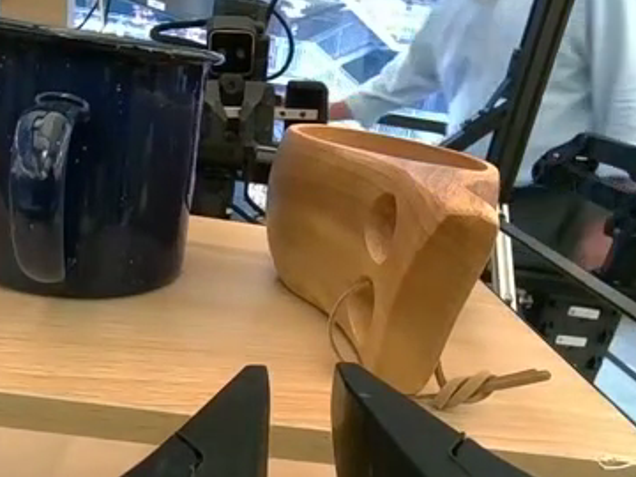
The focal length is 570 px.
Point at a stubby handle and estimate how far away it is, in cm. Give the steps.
Pixel: (43, 129)
Edges: (29, 276), (56, 92)
Apparent size = √((56 - 29)² + (276 - 92)²) = 186 px
True size ≈ 5.8 cm
Depth = focal length · true size / apparent size = 570 · 5.8 / 186 = 17.8 cm
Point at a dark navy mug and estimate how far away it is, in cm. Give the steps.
Pixel: (78, 101)
Edges: (34, 292), (77, 31)
Apparent size = √((77 - 34)² + (292 - 31)²) = 265 px
True size ≈ 9.0 cm
Depth = focal length · true size / apparent size = 570 · 9.0 / 265 = 19.4 cm
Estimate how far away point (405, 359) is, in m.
0.179
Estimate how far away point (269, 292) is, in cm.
24.5
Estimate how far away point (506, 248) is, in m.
0.732
